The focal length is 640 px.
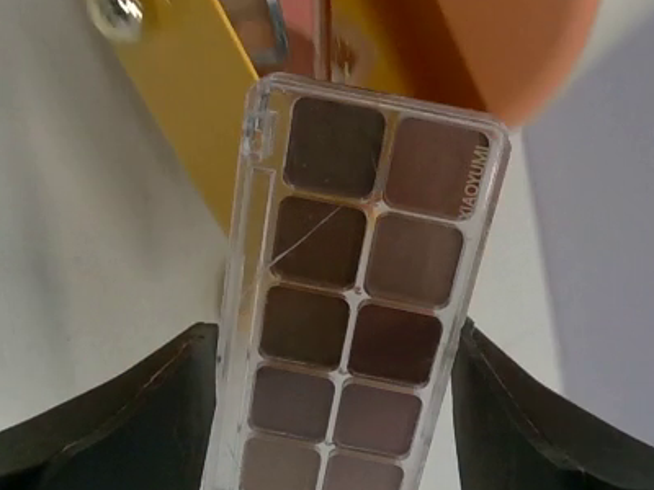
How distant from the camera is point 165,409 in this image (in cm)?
10.6

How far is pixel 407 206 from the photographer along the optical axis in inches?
5.16

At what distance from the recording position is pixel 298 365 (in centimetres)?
14.6

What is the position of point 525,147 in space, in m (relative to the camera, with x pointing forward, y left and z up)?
(0.569, -0.179, 0.087)

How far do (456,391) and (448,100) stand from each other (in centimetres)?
24.6

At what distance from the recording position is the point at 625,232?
0.51m

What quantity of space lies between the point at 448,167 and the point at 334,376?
0.05 m

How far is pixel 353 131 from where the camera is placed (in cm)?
12.8

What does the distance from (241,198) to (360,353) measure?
0.141 feet

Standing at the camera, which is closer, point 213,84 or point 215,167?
point 213,84

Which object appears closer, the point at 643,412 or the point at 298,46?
the point at 298,46

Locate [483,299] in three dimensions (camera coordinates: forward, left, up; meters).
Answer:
(0.525, -0.130, -0.046)

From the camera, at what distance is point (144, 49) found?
247 mm

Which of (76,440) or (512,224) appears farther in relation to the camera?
(512,224)

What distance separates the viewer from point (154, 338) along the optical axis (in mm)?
364

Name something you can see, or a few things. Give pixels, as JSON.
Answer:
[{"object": "clear-cased brown eyeshadow palette", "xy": [353, 338]}]

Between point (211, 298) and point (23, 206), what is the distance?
0.11 metres

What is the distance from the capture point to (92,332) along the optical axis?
345mm
